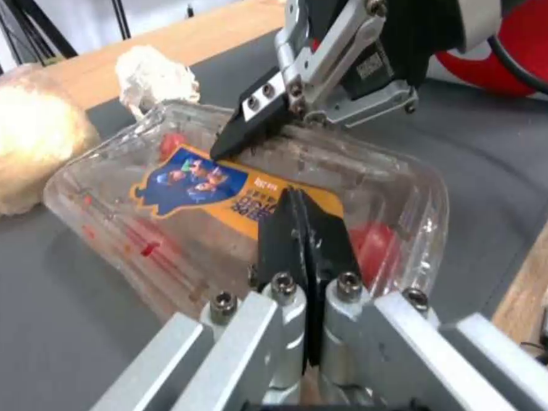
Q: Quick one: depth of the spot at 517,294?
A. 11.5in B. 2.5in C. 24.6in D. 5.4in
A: D. 5.4in
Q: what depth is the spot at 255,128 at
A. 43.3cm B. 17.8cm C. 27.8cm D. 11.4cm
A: B. 17.8cm
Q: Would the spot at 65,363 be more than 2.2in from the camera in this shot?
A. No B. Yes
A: B. Yes
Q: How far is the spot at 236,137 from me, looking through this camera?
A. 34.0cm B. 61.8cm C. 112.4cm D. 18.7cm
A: D. 18.7cm
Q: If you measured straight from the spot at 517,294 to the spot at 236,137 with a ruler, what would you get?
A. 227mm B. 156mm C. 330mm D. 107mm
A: B. 156mm
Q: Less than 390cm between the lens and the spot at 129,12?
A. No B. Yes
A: B. Yes
